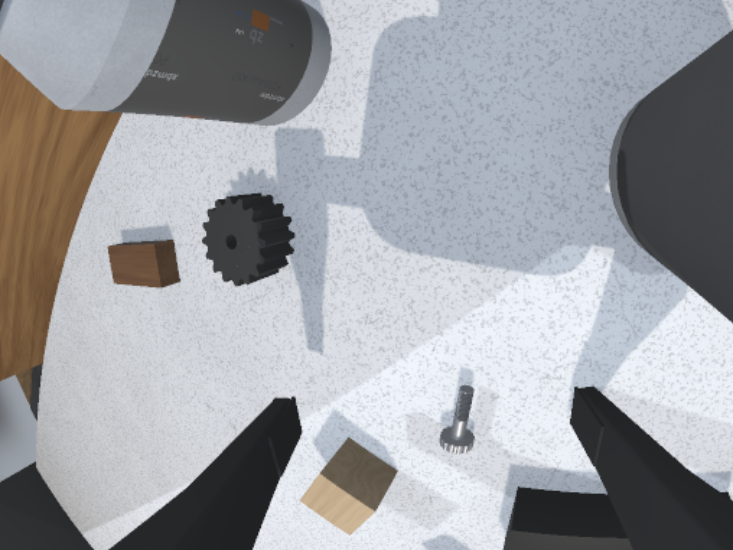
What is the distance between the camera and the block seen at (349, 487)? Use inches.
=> Roughly 6.3 inches.
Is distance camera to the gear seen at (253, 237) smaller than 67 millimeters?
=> No
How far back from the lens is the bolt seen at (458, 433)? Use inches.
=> The depth is 5.9 inches.
